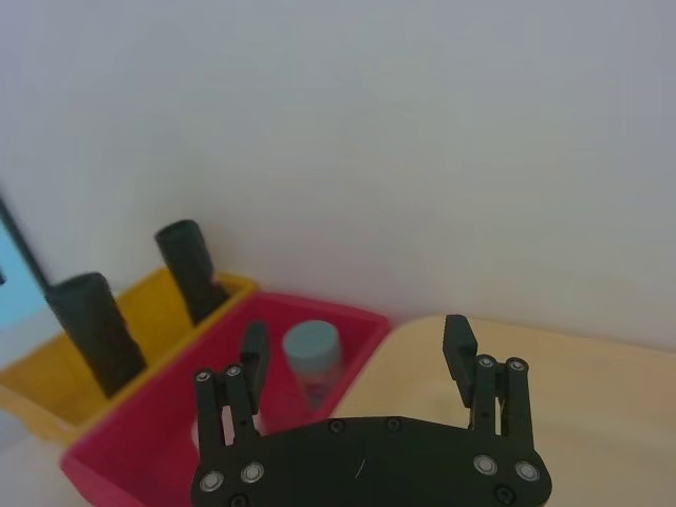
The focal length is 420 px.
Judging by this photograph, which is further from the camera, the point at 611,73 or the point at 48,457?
the point at 48,457

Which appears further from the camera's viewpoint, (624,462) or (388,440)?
(624,462)

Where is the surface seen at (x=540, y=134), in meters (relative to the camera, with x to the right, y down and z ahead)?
(0.133, -0.079, 0.273)

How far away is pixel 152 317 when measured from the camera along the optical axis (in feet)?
1.87

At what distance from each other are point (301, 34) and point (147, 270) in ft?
1.50

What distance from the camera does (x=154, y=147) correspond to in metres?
0.49

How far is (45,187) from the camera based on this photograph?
684 mm

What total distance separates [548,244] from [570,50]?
0.430ft

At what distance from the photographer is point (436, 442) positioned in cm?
10.9

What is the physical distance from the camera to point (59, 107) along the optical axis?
55.1 cm

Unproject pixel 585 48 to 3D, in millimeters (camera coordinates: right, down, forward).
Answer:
(142, -119, 238)

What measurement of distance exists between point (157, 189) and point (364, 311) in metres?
0.32

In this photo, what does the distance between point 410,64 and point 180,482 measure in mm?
392

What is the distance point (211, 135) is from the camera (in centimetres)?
43.6

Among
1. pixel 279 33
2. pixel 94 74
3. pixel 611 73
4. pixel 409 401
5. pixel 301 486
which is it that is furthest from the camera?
pixel 94 74

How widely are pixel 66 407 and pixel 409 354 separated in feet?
1.29

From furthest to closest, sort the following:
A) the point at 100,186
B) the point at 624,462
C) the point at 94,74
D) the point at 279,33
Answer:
the point at 100,186 > the point at 94,74 > the point at 279,33 > the point at 624,462

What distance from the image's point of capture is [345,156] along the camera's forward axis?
363 mm

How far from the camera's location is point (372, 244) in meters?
0.40

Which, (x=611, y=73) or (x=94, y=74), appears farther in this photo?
(x=94, y=74)

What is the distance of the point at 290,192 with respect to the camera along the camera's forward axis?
1.371 ft

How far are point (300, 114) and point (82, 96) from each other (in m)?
0.33

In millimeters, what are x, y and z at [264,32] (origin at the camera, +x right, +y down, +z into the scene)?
(-63, -184, 342)
